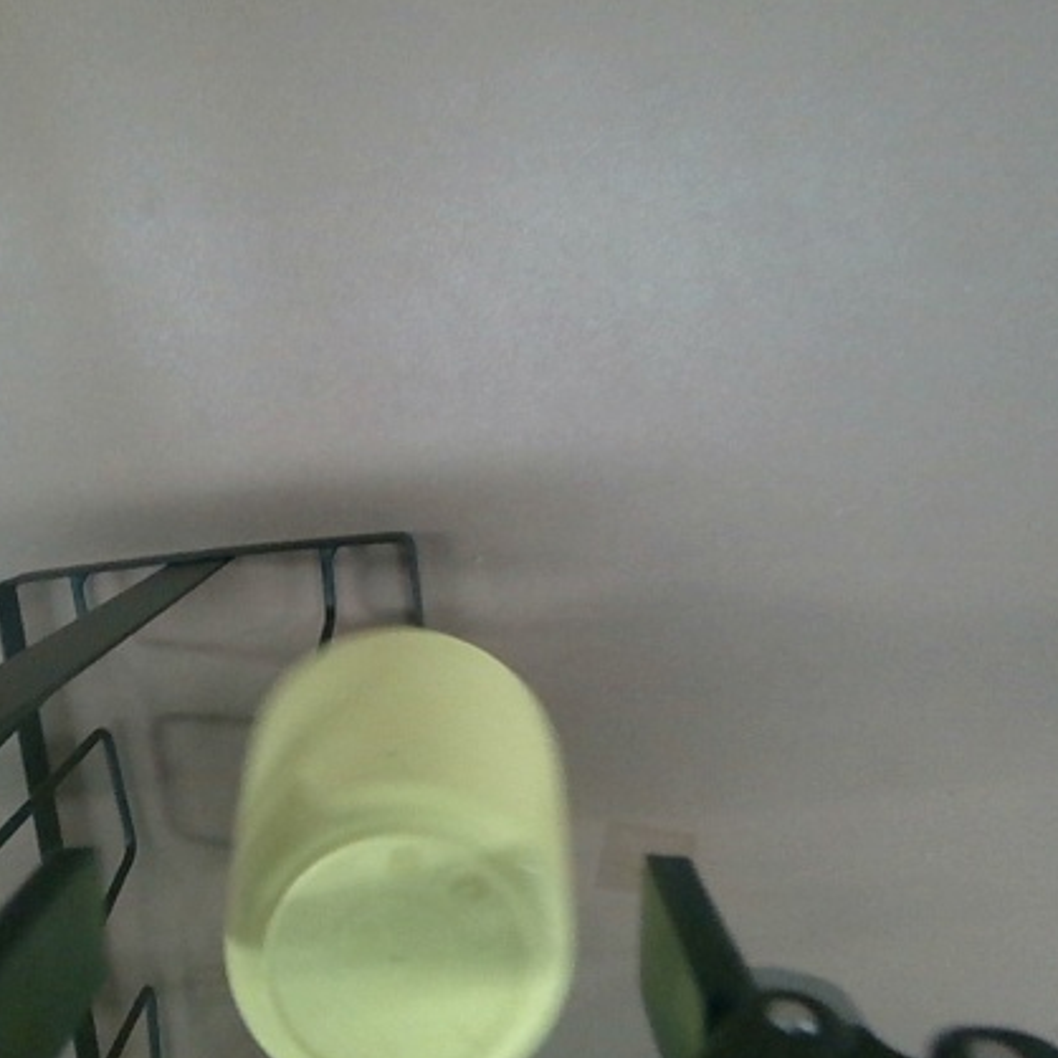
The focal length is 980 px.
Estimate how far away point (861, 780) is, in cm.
31.3
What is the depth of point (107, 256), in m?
0.30
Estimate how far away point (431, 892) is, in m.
0.15
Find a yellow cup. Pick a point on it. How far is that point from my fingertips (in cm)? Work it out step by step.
Where the fingertips would meet: pixel (379, 882), depth: about 16.4 cm
Yellow cup: pixel (401, 874), depth: about 15.3 cm
Forward = object depth - fingertip depth = 15.3 - 16.4 = -1.1 cm
Right of the fingertips: about 0.4 cm
Down from the fingertips: about -0.5 cm
Distance = sqrt(forward^2 + right^2 + down^2) = sqrt((-1.1)^2 + 0.4^2 + (-0.5)^2) = 1.3 cm
